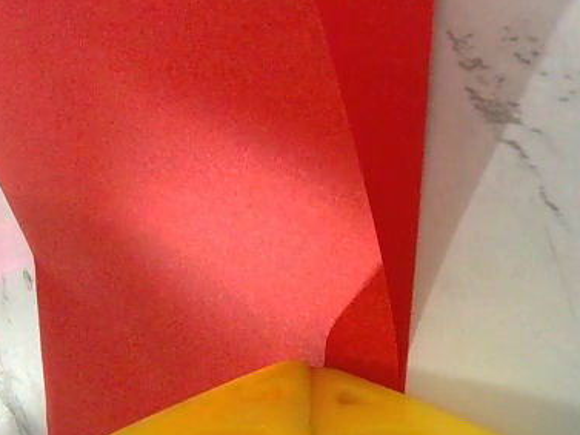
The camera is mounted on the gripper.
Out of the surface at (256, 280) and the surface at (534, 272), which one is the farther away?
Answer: the surface at (256, 280)
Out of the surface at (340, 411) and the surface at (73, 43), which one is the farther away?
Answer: the surface at (73, 43)
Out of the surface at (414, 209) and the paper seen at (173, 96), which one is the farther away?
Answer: the paper seen at (173, 96)
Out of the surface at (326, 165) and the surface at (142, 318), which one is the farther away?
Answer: the surface at (142, 318)
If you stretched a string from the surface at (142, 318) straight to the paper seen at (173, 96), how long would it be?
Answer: 4 centimeters
